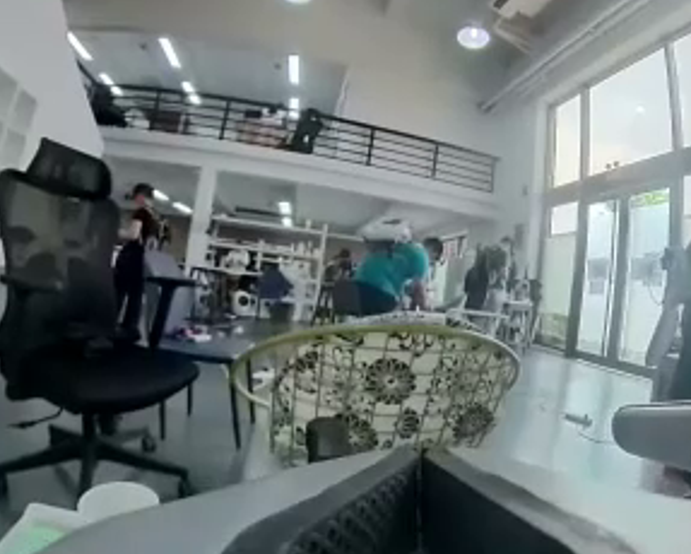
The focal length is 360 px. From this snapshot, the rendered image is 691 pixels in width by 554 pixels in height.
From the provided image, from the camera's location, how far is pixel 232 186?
19.177 ft

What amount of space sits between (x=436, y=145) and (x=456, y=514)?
6.632 metres

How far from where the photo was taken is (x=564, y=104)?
16.126 ft

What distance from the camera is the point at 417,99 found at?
583.9 cm

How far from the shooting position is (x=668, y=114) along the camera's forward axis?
305.6 centimetres

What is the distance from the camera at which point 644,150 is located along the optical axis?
135.29 inches

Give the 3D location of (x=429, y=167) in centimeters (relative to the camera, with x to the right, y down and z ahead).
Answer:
(146.1, -197.0, 614.8)

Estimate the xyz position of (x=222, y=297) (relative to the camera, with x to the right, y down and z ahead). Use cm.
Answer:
(-179.4, 29.8, 530.4)

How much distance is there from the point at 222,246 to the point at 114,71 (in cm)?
346.9

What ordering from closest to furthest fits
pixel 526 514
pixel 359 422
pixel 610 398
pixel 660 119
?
pixel 526 514
pixel 359 422
pixel 610 398
pixel 660 119

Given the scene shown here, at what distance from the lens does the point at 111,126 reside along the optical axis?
5.230 meters

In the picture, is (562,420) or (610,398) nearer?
(562,420)

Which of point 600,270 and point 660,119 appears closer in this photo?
point 660,119

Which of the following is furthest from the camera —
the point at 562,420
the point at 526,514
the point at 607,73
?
the point at 607,73

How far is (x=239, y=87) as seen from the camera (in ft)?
18.541

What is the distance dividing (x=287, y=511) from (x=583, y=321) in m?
5.428

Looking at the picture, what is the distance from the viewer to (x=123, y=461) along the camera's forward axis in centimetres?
109.5

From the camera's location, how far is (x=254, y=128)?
229.62 inches

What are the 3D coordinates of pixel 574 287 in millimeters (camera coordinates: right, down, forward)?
(3275, 171, 4541)

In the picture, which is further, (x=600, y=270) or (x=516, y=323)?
(x=516, y=323)

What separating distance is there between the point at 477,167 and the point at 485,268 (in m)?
2.414

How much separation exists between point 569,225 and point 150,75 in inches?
278.09

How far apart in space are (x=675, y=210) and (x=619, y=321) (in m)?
1.555
